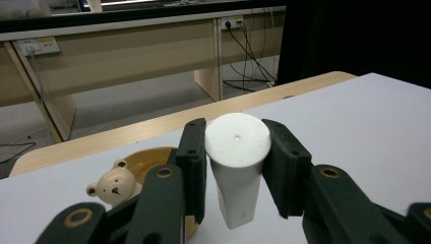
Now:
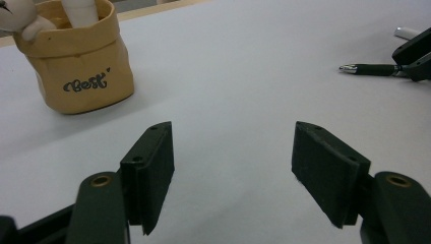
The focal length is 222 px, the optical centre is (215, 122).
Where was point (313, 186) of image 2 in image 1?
on the gripper
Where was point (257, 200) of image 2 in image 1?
out of view
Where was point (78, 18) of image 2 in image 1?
hidden
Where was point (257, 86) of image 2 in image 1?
hidden
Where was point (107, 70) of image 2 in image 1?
hidden
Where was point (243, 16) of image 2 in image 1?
[291, 127]
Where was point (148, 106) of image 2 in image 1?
out of view
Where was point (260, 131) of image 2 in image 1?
out of view
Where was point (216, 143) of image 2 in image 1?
out of view
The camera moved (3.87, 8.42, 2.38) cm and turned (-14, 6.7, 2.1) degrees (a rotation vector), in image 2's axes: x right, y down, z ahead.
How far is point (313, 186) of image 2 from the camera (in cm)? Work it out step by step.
Same point in image 1: it moves with the camera, so can't triangulate
Estimated depth ~ 8.6 cm
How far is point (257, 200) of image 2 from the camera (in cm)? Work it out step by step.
Same point in image 1: out of view, so can't triangulate
Estimated depth ~ 15.1 cm
